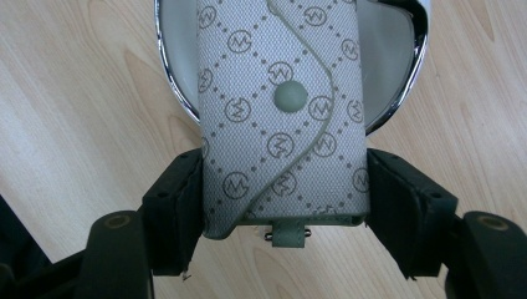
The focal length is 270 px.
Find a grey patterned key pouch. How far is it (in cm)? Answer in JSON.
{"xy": [280, 84], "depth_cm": 8.5}
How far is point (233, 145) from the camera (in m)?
0.084
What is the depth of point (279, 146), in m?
0.084
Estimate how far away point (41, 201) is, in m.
0.197
